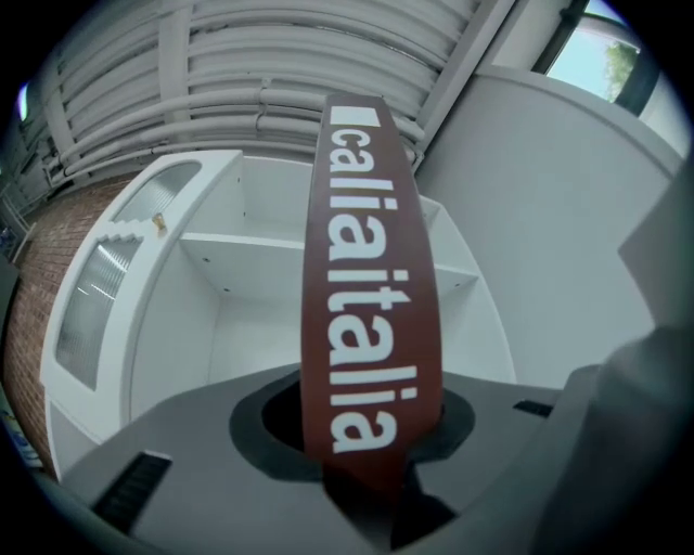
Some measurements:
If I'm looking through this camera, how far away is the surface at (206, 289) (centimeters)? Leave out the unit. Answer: 30.3
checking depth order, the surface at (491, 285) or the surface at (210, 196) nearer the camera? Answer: surface at (210, 196)
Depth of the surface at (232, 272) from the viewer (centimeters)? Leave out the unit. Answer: 29.2
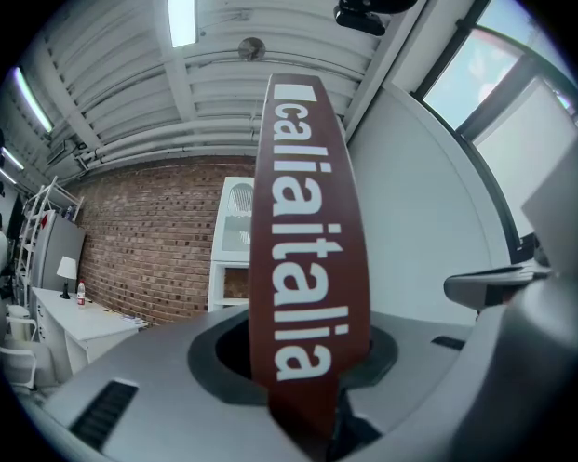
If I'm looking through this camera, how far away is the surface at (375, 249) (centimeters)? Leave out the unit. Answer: 119.3
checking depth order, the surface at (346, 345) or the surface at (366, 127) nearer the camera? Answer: surface at (346, 345)
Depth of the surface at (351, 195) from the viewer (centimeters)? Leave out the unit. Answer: 6.6
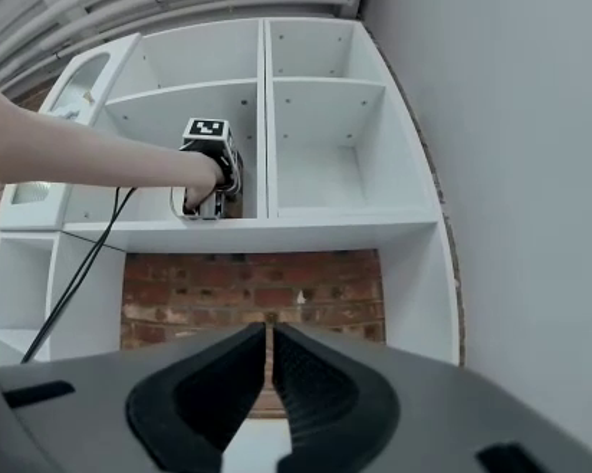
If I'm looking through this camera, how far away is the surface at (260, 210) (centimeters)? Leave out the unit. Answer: 32.3
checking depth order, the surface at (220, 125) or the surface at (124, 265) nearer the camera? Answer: surface at (220, 125)
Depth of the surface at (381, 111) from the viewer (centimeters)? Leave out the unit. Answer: 45.9
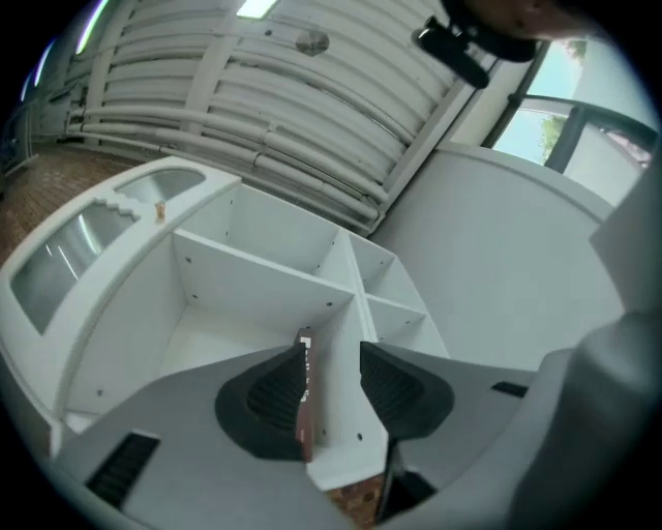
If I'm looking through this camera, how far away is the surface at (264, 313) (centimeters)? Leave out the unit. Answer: 37.2
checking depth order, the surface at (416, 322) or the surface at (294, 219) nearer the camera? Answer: surface at (416, 322)
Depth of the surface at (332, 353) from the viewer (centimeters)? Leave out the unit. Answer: 34.3
